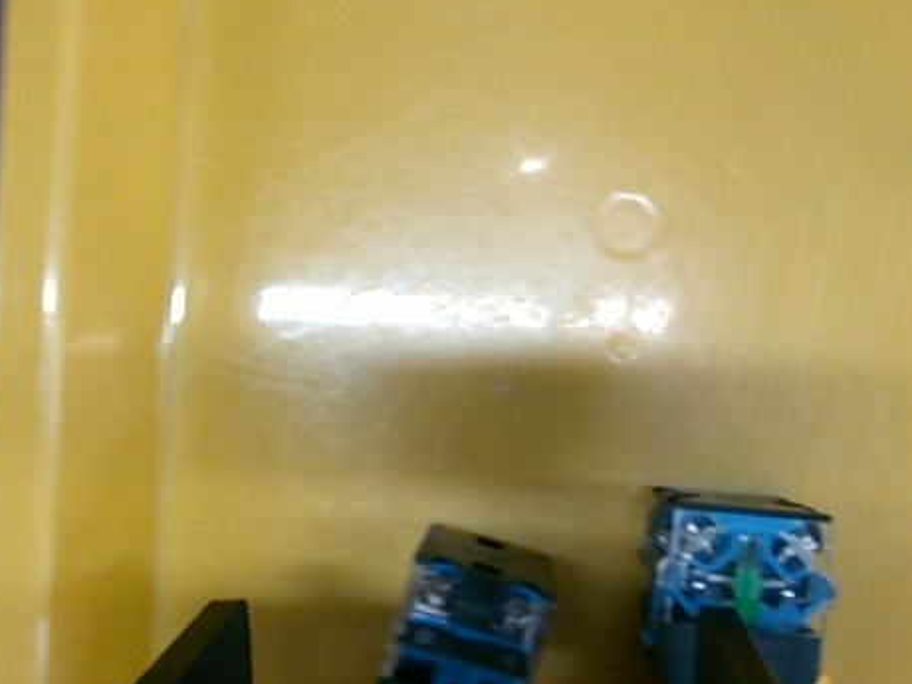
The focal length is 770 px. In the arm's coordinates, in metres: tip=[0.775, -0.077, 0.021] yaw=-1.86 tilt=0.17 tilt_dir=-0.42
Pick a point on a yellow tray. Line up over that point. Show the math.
Yellow tray: pixel (496, 203)
Going straight down, the gripper lands at: (480, 625)
Offset right in the image ≈ 0.004 m
Offset up in the image ≈ 0.095 m
Image right, in the arm's axes = (cos(yaw), sin(yaw)) = (cos(-1.86), sin(-1.86)) = (-0.285, -0.958)
Image up, in the arm's axes = (-sin(yaw), cos(yaw)) = (0.958, -0.285)
Move = offset right × image right + offset up × image up = 0.004 × (-0.285, -0.958) + 0.095 × (0.958, -0.285) = (0.090, -0.031) m
Goal = tip + move = (0.775, -0.077) + (0.090, -0.031) = (0.865, -0.108) m
Distance to move = √(0.090² + (-0.031)²) = 0.095 m
Lined up before moving (within 0.02 m)? 0.095 ≥ 0.02, so no
